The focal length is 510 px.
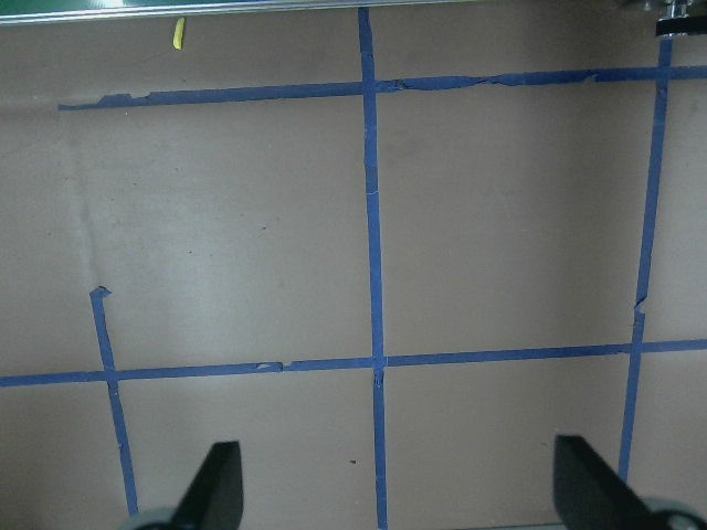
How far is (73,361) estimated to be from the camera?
1.592ft

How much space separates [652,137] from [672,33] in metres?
0.092

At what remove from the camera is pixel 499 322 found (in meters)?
0.482

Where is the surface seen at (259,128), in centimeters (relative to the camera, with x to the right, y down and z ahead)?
(-8.4, -11.5, 43.2)

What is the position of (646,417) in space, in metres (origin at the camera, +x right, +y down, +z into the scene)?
(0.290, 0.154, 0.511)

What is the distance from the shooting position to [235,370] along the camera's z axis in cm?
49.0

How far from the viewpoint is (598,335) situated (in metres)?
0.487

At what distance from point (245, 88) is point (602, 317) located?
0.383 m

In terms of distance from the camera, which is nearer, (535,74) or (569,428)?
(535,74)

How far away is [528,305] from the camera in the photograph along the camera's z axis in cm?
47.8

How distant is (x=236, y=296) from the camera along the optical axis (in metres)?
0.471

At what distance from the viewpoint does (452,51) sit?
41.9cm

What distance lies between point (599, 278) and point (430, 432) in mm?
219

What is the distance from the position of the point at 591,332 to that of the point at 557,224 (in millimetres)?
113

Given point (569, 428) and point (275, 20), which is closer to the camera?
point (275, 20)

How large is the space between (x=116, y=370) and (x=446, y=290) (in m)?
0.323

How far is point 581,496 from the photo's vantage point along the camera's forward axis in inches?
5.01

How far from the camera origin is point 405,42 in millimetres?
417

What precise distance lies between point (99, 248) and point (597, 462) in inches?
17.50

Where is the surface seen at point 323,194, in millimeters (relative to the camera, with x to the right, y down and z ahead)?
(-31, -61, 448)

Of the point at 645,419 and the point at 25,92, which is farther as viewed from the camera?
the point at 645,419
